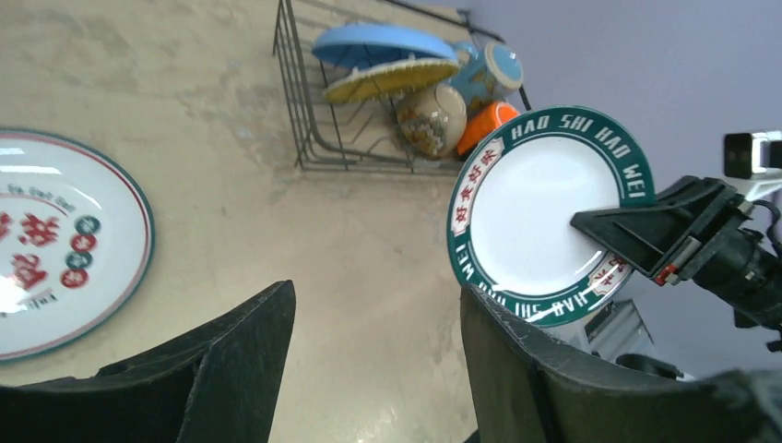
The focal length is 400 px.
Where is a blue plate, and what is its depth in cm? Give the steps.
Position in the image: (357, 45)
Opposite edges: (312, 49), (442, 40)
Size in the image = √((442 - 312)² + (49 - 40)²) = 130 px
Actual size ≈ 16.1 cm
Depth = focal length × actual size / size in the image = 400 × 16.1 / 130 = 49.5 cm
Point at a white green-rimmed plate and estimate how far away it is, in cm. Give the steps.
Position in the image: (77, 226)
Opposite edges: (77, 142), (77, 337)
Size in the image = 337 - 142 = 195 px
Actual size ≈ 17.8 cm
Depth = focal length × actual size / size in the image = 400 × 17.8 / 195 = 36.5 cm
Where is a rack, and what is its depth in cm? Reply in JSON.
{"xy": [349, 138], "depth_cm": 57.1}
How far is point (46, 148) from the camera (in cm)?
35.8
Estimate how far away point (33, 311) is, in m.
0.323
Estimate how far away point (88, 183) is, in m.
0.369
